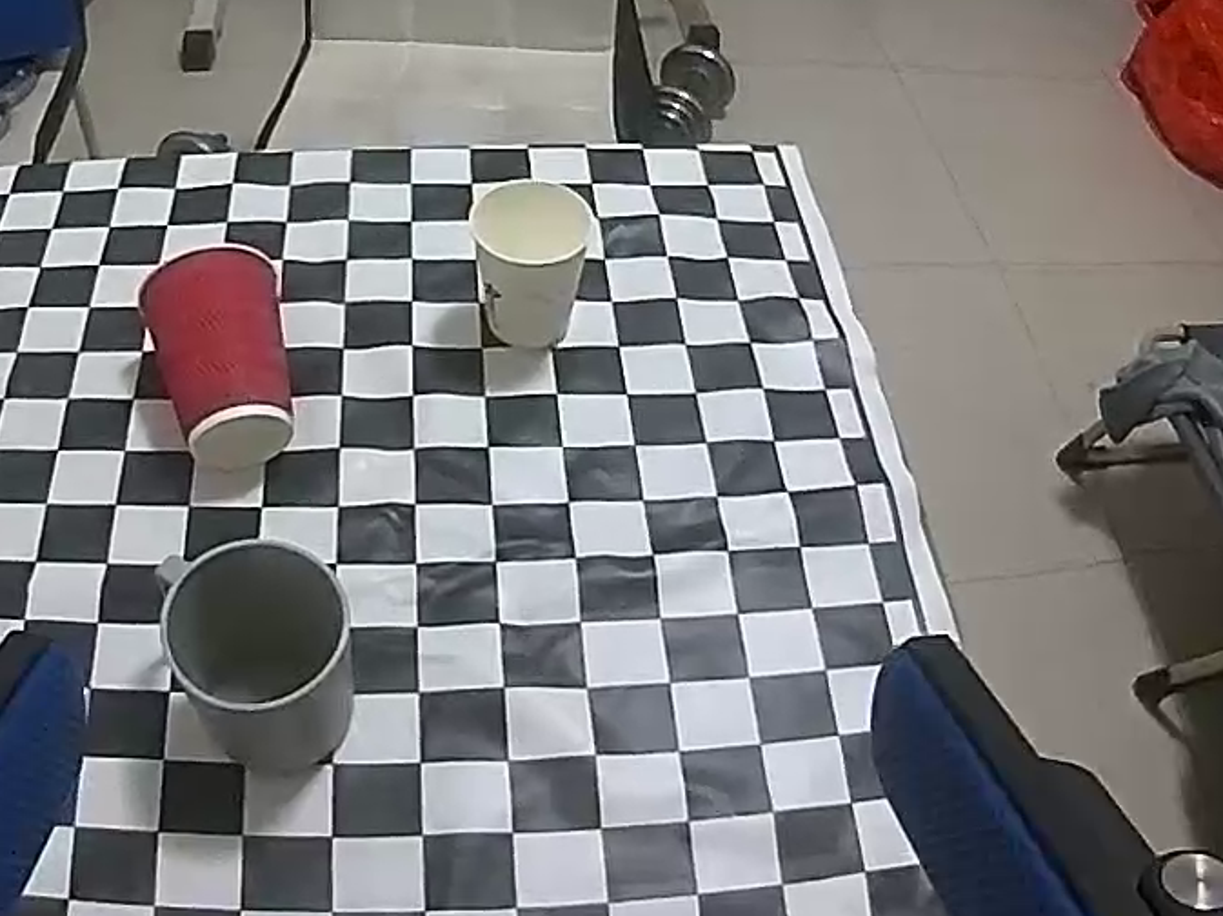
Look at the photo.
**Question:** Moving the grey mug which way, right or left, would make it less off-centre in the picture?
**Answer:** right

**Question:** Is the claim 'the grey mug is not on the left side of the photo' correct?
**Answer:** no

